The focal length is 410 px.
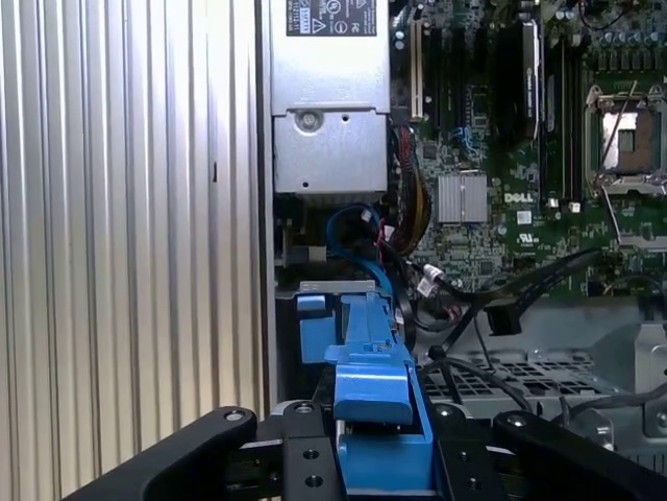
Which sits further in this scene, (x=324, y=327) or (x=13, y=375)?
(x=13, y=375)

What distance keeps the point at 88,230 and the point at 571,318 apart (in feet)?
1.544

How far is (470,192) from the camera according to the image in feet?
1.197

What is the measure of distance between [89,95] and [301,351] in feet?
1.090

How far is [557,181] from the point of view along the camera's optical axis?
1.153 ft

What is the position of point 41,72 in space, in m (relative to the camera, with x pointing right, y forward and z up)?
(-0.278, 0.387, 0.173)

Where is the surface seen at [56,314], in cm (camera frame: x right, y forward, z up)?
(-26.6, 39.1, -5.7)

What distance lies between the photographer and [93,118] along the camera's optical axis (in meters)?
0.389

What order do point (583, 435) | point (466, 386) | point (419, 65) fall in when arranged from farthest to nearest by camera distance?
point (419, 65) → point (466, 386) → point (583, 435)

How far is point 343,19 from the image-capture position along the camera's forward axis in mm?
224

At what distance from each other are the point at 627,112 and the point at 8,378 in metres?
0.633

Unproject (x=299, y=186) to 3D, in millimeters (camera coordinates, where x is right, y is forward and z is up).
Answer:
(-19, 228, 38)

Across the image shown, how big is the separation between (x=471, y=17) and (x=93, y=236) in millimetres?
404

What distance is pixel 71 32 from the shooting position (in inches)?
15.19

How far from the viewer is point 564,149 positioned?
34.6 centimetres

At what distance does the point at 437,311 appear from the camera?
0.377 metres

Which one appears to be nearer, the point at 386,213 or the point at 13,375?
the point at 386,213

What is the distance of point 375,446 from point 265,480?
28mm

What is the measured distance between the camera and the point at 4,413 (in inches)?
15.51

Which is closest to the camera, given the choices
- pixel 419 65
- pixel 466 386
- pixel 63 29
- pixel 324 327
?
pixel 324 327

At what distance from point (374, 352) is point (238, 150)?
306 millimetres

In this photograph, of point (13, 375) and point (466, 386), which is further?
point (13, 375)

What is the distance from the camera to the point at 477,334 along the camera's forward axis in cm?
36.1
